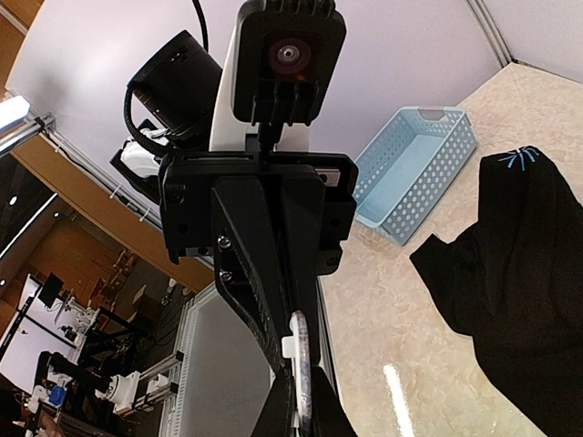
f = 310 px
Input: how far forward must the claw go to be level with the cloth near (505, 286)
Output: 154 millimeters.
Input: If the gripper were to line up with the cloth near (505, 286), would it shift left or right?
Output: Right.
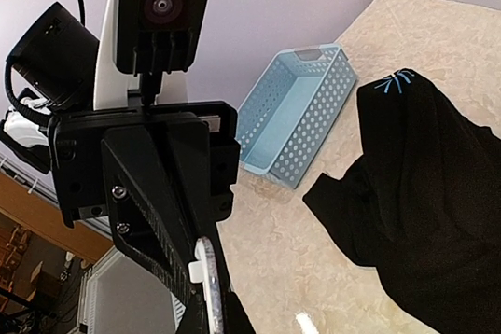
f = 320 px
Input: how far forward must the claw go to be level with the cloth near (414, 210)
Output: 158 millimeters.
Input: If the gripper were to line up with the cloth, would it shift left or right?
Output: Right.
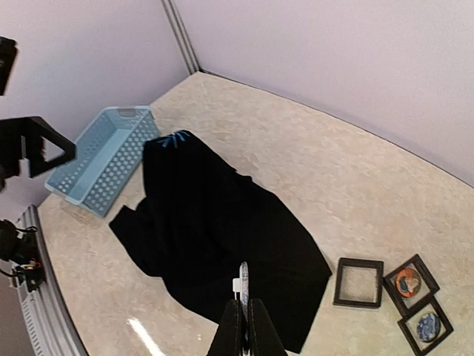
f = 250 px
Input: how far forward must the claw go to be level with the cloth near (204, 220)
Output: 232 millimeters.
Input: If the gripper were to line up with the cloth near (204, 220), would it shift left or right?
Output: Left.
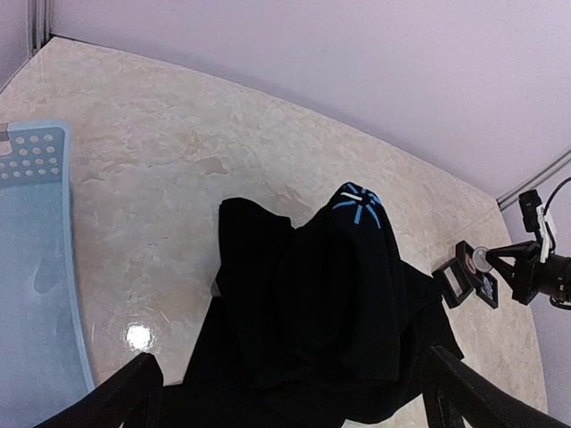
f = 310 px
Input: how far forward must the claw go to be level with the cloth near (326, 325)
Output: 111 millimeters.
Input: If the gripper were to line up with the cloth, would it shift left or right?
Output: Right.
